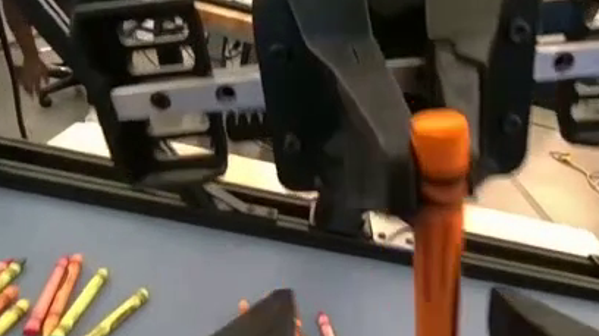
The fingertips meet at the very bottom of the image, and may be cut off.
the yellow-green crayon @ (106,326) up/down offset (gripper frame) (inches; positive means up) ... -4.7
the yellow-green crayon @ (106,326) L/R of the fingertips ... left
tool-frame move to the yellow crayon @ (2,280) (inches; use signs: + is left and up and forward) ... 10.1, -3.8, 8.3
